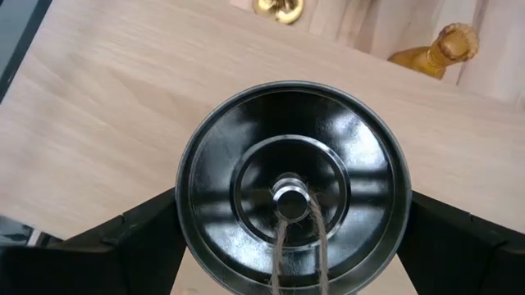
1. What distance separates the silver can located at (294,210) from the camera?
7.5 centimetres
